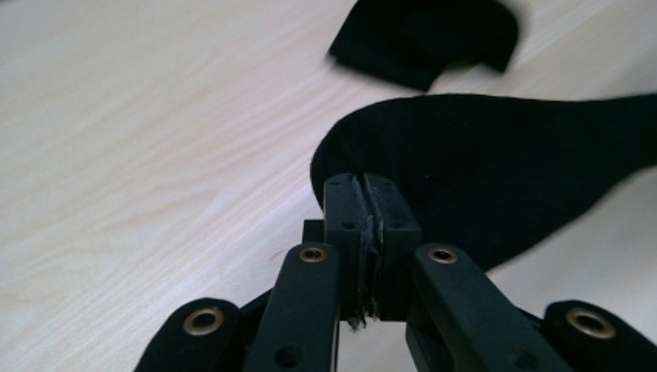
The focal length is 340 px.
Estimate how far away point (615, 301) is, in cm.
17.0
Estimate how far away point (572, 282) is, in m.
0.176
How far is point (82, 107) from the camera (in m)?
0.257
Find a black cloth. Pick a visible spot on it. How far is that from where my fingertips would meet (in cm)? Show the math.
Where the fingertips would meet: pixel (357, 208), depth ≈ 11.4 cm
Black cloth: pixel (402, 39), depth ≈ 25.4 cm
Ahead = object depth − fingertip depth = 25.4 − 11.4 = 14.0 cm
Right of the fingertips ≈ 4.6 cm
Down from the fingertips ≈ -11.9 cm
Straight-line distance = √(ahead² + right² + down²) = √(14.0² + 4.6² + (-11.9)²) = 18.9 cm
